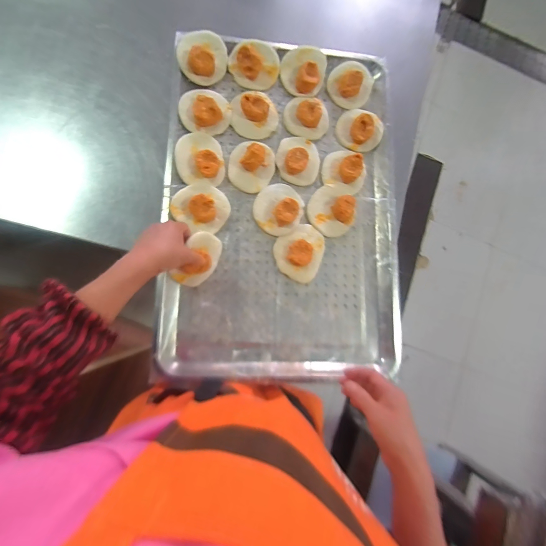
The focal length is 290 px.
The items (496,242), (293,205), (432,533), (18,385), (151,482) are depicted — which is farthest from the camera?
(496,242)

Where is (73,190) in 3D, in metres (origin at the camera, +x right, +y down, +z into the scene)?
(-0.326, -0.135, 0.476)

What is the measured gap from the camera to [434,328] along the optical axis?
4.456 feet

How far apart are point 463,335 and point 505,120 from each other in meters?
1.094

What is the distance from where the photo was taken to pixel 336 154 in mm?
512

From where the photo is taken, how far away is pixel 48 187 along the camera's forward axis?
1.549ft

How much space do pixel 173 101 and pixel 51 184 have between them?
243mm

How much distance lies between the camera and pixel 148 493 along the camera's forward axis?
14.8cm

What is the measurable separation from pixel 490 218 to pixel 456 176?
11.15 inches

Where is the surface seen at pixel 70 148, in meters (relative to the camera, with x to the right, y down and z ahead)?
(-0.337, -0.207, 0.485)

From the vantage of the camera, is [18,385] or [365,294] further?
[365,294]

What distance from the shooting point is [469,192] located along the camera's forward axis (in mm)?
1574

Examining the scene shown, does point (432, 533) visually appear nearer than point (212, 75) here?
Yes

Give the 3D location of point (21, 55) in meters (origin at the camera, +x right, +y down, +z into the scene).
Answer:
(-0.445, -0.385, 0.515)

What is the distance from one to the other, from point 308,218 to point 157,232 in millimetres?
246

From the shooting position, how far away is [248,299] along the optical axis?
467 mm

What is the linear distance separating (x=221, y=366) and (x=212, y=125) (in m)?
0.399

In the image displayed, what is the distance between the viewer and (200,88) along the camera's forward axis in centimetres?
50.6

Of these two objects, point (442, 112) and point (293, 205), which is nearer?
point (293, 205)

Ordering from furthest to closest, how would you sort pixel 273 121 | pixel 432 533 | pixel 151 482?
1. pixel 273 121
2. pixel 432 533
3. pixel 151 482

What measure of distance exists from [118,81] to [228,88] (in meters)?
0.196

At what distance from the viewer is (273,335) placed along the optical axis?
46.2 centimetres

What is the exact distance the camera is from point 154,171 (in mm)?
487
